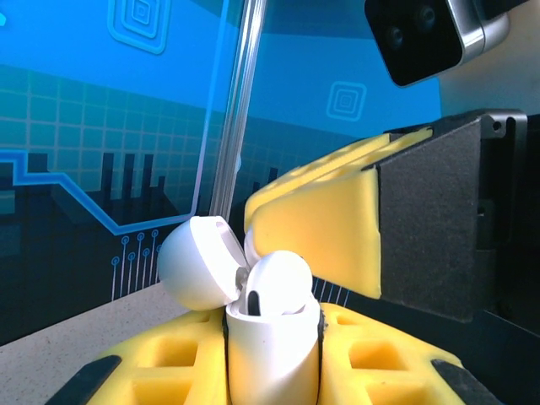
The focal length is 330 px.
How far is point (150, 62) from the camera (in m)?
0.582
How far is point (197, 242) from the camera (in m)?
0.069
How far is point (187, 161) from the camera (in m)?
0.728
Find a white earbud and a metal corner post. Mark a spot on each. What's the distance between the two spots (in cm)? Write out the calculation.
White earbud: pixel (280, 280), depth ≈ 7.2 cm
Metal corner post: pixel (242, 103), depth ≈ 78.1 cm
Gap in the image plane ≈ 26.1 cm
Depth gap = 78.1 - 7.2 = 70.9 cm
Straight-line distance = √(gap in the image plane² + depth gap²) = √(26.1² + 70.9²) = 75.6 cm
